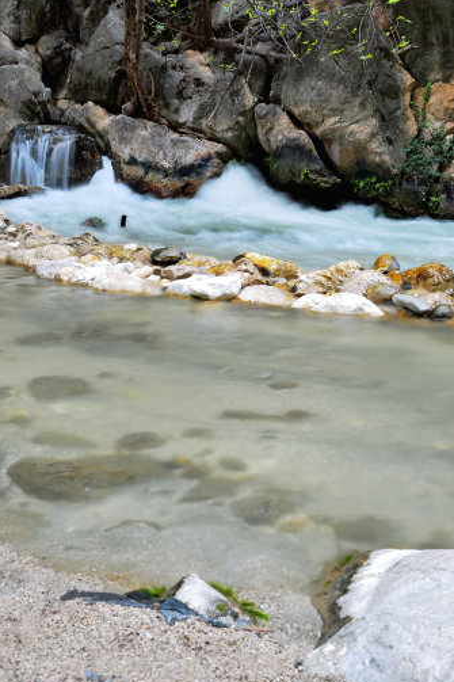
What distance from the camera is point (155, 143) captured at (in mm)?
11322

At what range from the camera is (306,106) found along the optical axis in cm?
1010

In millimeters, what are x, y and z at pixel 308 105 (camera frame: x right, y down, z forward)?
(1501, -4354, 10092)

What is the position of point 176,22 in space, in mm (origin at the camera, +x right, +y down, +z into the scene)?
(-1290, -8195, 14030)

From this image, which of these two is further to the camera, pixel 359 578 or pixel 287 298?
pixel 287 298

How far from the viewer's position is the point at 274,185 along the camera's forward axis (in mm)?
11149

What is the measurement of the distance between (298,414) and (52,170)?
10952 millimetres

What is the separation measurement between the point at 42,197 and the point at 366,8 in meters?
7.25

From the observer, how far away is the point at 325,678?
1.18 m

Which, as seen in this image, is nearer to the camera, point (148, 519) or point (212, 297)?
point (148, 519)

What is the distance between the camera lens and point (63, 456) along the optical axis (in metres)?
2.34

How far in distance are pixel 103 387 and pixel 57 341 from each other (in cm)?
105

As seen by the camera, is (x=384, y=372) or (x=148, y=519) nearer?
(x=148, y=519)

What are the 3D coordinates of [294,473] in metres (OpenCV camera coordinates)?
(0.28, 0.54, 2.27)

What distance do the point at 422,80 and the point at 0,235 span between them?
320 inches

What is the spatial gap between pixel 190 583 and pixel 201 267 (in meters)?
5.12

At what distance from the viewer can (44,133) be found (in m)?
12.4

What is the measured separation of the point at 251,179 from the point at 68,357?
855 cm

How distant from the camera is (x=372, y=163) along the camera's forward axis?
9845 millimetres

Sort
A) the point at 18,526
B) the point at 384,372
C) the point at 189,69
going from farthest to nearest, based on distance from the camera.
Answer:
the point at 189,69 → the point at 384,372 → the point at 18,526

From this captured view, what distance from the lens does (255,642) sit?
4.39 feet

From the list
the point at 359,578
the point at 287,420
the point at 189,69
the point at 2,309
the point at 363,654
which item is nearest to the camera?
the point at 363,654

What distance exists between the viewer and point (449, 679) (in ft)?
3.38
